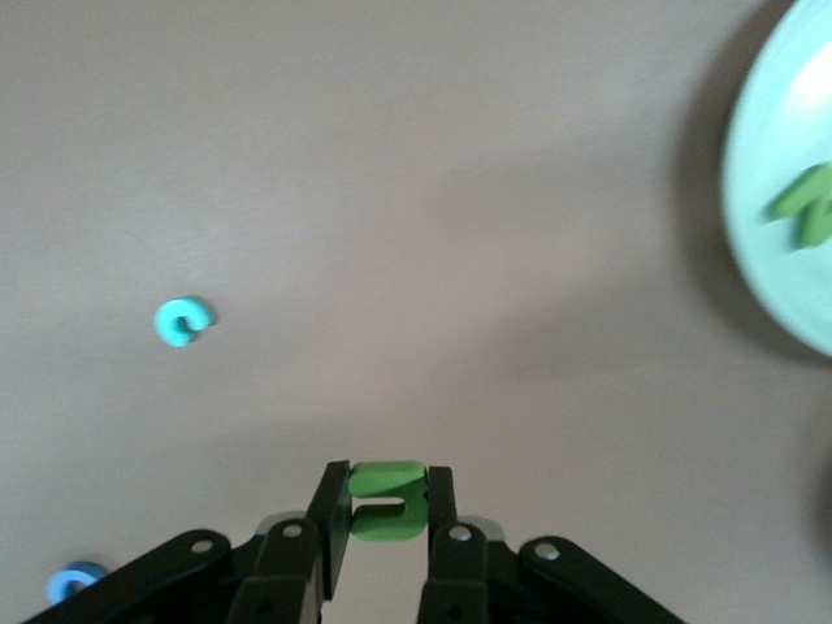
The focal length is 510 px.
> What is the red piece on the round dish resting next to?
The piece on the dish is green, not red.
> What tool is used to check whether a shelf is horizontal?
A spirit level.
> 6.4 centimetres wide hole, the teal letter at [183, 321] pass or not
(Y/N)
Y
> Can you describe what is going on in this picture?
A black gripper at the bottom is pinching a green piece above a plain grey surface. Small blue and turquoise curved pieces lie on the surface to the left. On the right, a pale aqua round dish is partly in view with another green piece on it.
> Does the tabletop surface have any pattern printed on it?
No, it looks plain grey, with only soft shadows and uneven lighting across it.
